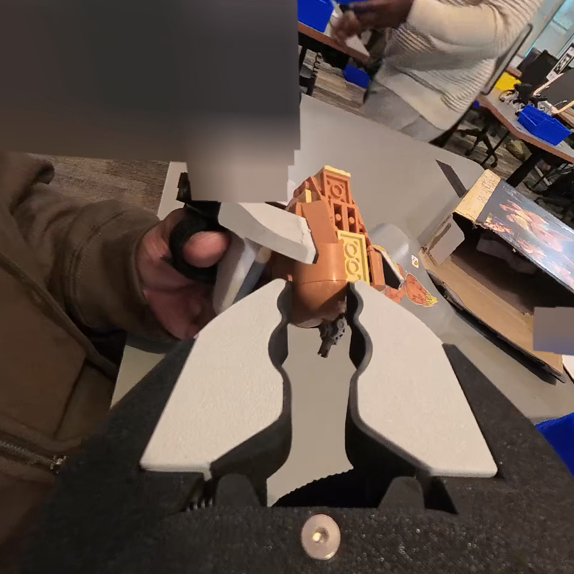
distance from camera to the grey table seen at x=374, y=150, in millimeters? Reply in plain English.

Along the camera's viewing axis, the grey table seen at x=374, y=150 is 701 mm out.

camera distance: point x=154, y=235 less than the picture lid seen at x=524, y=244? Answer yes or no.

yes

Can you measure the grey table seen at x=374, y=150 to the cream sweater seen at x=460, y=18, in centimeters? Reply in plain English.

The Euclidean distance from the grey table seen at x=374, y=150 to the cream sweater seen at x=460, y=18 measures 34.3 cm.

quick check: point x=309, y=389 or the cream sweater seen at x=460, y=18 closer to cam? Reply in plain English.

Point x=309, y=389 and the cream sweater seen at x=460, y=18 differ in depth, and the closer of them is point x=309, y=389.

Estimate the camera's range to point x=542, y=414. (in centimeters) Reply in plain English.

The camera sees point x=542, y=414 at a depth of 36.5 cm.

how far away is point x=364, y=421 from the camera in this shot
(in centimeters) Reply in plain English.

The camera is separated from point x=364, y=421 by 6.9 cm.

